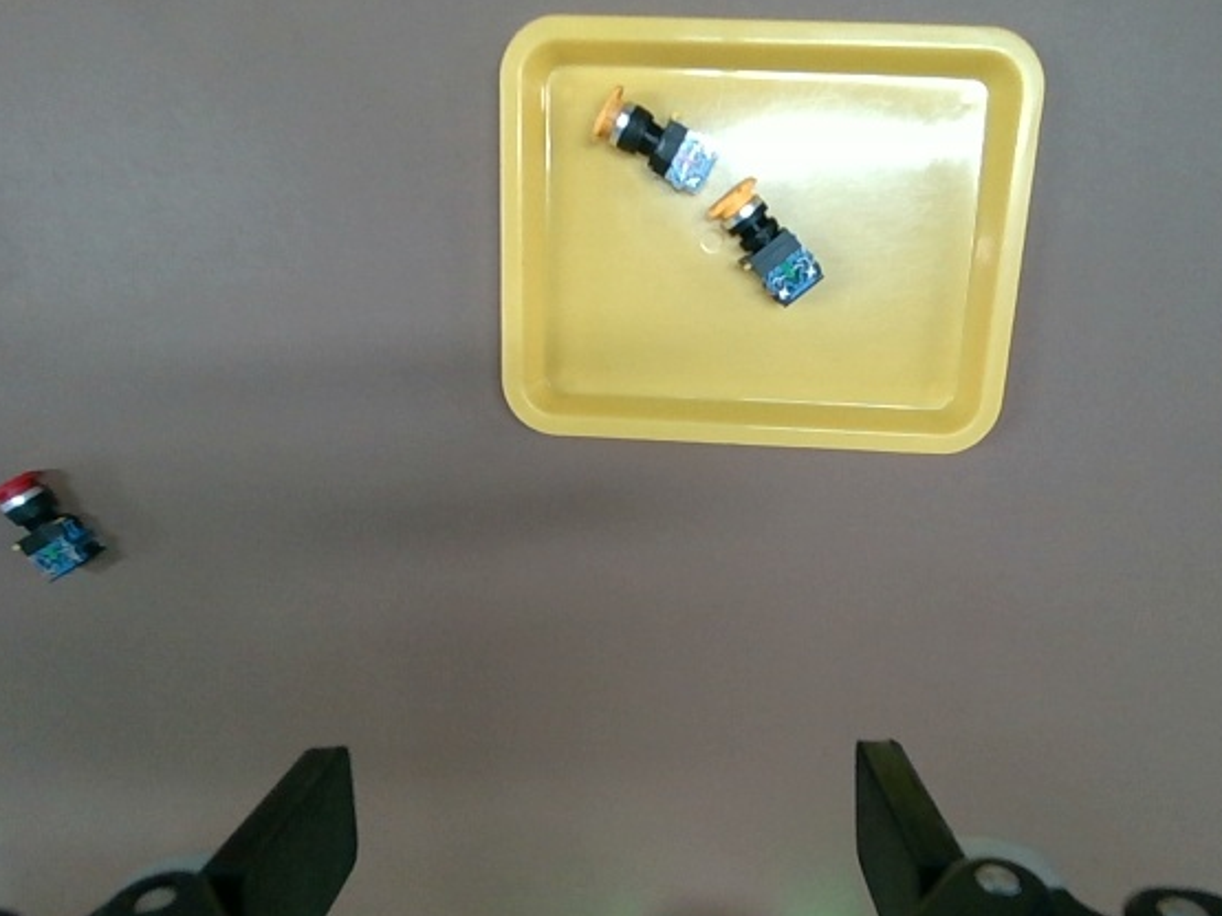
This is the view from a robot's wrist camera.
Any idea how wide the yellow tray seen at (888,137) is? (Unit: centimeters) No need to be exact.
I'd put it at 33 centimeters.
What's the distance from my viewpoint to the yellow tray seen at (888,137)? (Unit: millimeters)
The depth is 549 millimeters.
